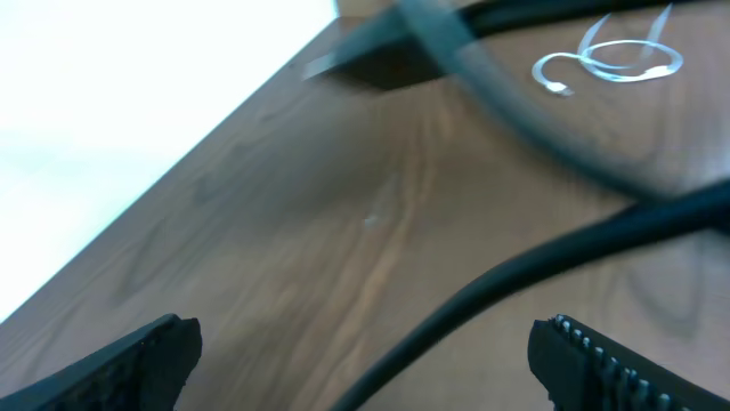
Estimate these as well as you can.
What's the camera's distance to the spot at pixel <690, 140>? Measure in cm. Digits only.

38.5

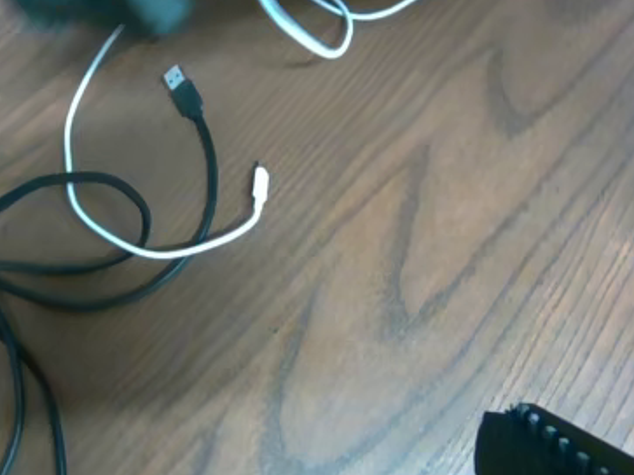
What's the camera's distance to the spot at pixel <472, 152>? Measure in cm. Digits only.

34.3

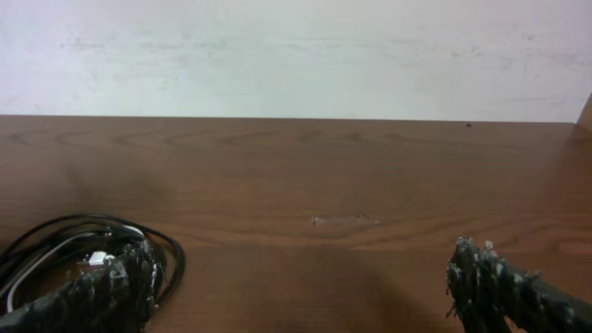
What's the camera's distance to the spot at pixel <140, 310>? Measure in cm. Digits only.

8.9

